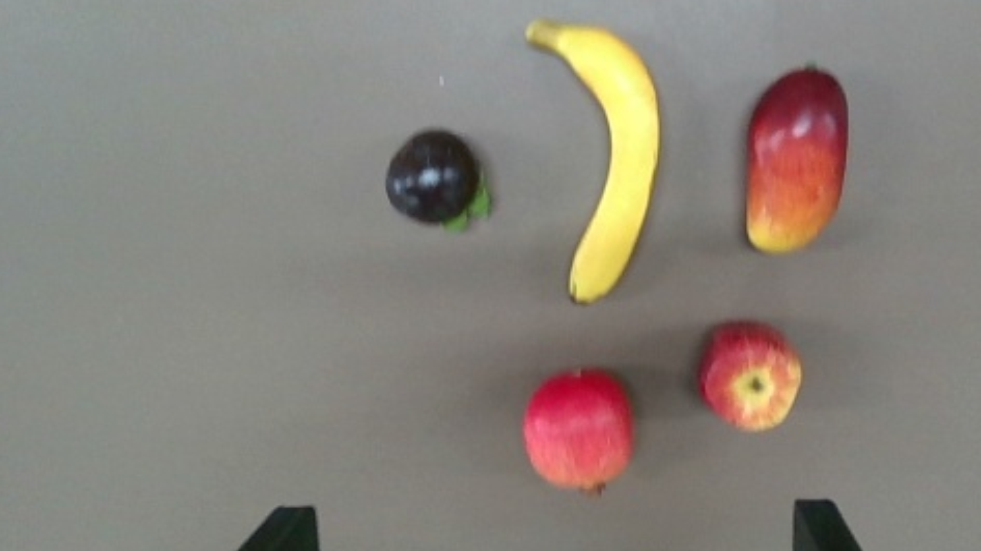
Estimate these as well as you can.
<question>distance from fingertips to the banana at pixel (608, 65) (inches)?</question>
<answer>15.0 inches</answer>
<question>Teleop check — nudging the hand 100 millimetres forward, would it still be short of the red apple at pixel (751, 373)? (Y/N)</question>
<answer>Y</answer>
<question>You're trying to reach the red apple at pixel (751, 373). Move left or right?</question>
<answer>Right</answer>
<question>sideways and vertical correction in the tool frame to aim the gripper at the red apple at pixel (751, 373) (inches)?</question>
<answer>3.9 inches right, 2.6 inches down</answer>
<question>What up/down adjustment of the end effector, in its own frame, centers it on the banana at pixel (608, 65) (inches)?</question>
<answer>5.1 inches up</answer>
